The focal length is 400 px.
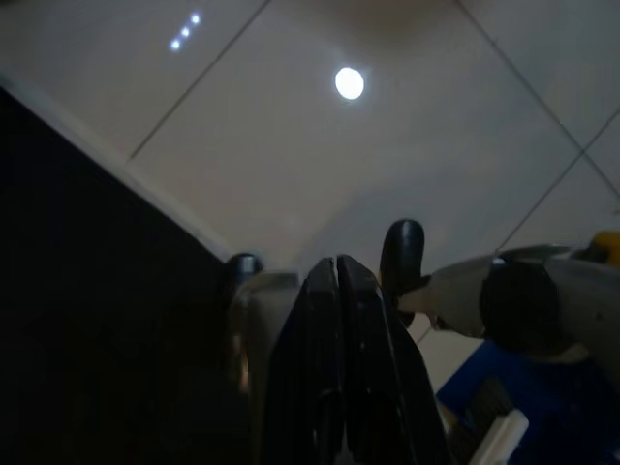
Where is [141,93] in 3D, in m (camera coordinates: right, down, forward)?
(-0.265, -0.213, 0.607)

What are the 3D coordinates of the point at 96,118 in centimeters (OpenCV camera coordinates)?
(-33.1, -17.3, 60.0)

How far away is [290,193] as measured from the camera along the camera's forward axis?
658 millimetres

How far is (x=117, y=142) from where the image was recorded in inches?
24.00

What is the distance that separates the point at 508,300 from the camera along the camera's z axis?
0.35 metres

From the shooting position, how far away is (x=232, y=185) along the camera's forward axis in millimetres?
642

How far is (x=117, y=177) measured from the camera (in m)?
0.63

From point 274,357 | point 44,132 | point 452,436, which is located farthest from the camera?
point 452,436

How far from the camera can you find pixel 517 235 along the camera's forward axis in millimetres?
740

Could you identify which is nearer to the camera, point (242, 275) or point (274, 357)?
point (274, 357)

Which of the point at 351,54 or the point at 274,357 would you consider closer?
the point at 274,357

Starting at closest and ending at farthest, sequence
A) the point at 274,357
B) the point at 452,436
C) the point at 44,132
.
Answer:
the point at 274,357, the point at 44,132, the point at 452,436

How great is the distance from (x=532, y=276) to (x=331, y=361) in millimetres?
316

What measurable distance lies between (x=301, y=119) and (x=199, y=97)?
166mm

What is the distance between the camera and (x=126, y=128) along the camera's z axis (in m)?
0.61

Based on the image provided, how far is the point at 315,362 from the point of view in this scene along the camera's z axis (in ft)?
0.23

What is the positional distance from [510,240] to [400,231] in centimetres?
22.6

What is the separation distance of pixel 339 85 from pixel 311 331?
0.63 m

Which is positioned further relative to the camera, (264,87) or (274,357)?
(264,87)

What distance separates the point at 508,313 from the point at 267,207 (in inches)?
16.18

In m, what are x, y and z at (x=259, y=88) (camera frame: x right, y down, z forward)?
(-0.087, -0.229, 0.632)

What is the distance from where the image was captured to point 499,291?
1.174 feet
